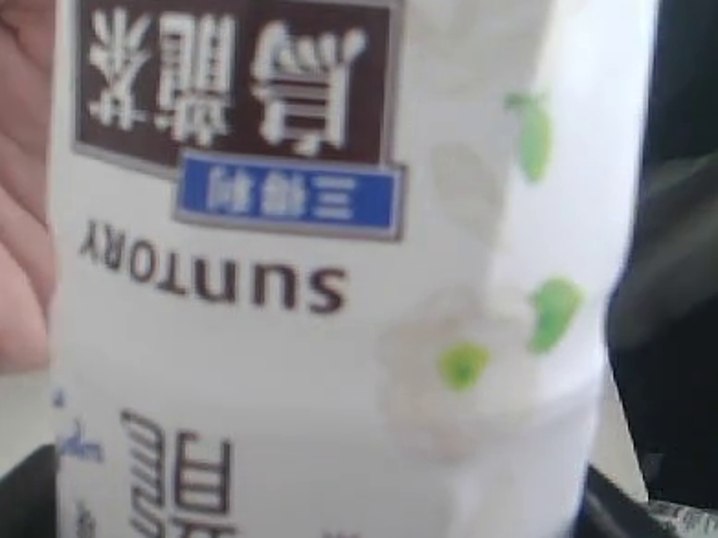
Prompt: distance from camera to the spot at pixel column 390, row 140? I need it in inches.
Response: roughly 2.9 in

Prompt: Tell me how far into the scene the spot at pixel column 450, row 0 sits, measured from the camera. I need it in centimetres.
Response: roughly 7.2 cm

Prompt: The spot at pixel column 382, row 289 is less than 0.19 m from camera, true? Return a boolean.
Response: true

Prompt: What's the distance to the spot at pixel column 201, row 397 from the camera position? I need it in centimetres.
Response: roughly 8.0 cm

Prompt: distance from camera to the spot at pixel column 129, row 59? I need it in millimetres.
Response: roughly 77 mm

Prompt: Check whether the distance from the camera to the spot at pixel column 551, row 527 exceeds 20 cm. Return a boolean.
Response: false

